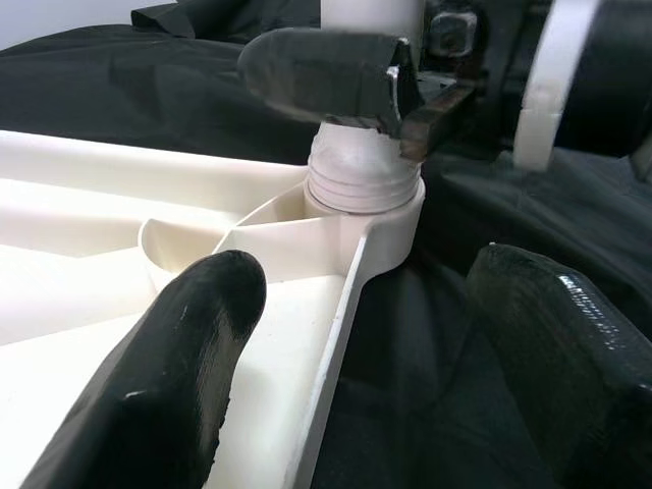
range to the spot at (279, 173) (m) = 0.207
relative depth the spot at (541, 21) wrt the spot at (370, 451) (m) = -0.034
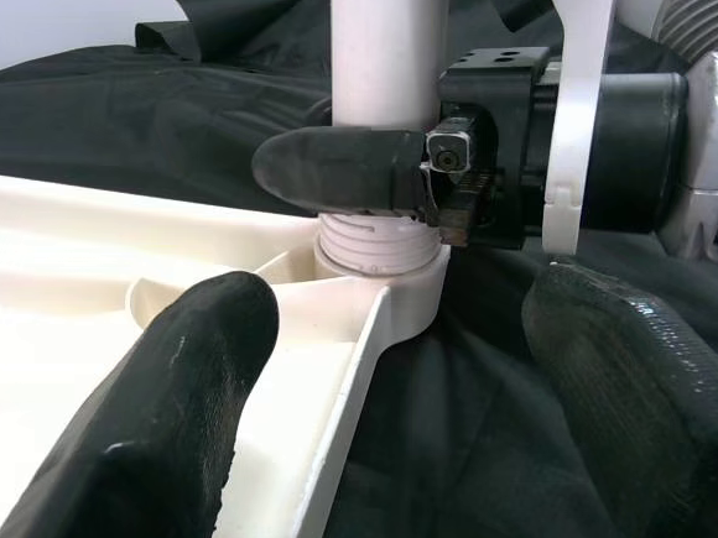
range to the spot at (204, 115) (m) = 0.360
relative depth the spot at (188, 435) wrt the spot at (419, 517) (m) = -0.095
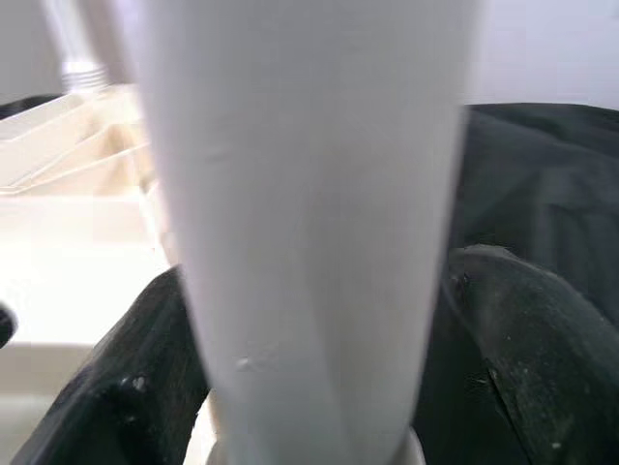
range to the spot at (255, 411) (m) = 0.063
